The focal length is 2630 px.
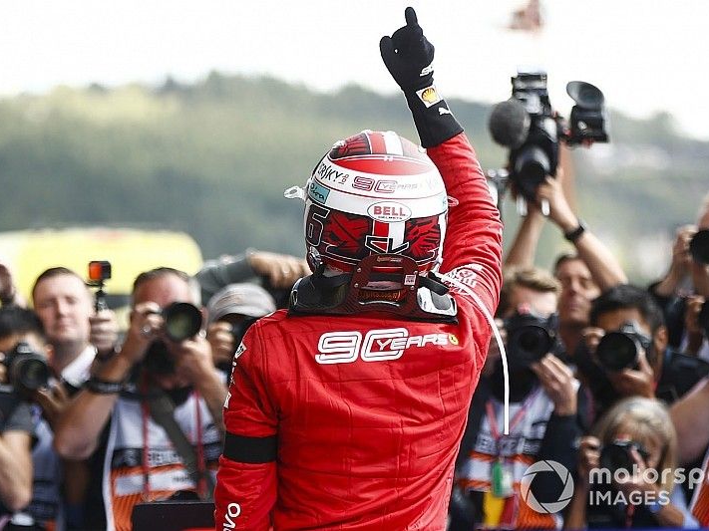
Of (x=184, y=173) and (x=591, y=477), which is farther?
(x=184, y=173)

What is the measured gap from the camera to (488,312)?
4.78 metres

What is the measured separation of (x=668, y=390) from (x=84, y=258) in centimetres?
1098

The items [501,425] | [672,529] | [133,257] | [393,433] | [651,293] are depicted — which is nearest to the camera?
[393,433]

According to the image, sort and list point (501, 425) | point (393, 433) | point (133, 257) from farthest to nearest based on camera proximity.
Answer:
1. point (133, 257)
2. point (501, 425)
3. point (393, 433)

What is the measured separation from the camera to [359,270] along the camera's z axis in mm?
4348

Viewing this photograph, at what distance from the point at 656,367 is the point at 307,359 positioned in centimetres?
373

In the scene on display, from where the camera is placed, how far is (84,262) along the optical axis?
18553 mm

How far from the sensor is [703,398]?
7610 millimetres

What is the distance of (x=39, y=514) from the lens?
8.10m

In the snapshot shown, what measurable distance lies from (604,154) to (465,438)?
50.0 ft

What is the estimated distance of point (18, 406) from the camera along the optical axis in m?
7.99

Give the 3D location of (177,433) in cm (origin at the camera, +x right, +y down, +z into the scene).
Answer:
(-53, 50, 786)

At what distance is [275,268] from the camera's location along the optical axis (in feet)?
30.0

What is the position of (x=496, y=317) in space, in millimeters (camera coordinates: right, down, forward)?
(466, 171, 8647)

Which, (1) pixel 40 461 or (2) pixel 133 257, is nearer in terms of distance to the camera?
(1) pixel 40 461

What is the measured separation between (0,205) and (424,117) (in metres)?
15.8

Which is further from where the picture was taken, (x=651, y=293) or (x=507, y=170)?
(x=651, y=293)

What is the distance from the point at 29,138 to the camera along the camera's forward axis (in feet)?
68.4

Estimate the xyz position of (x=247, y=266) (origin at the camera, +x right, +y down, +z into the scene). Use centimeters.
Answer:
(-38, 0, 945)

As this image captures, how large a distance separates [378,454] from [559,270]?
5.30 meters

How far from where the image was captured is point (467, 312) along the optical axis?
15.3ft

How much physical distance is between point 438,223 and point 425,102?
65 centimetres
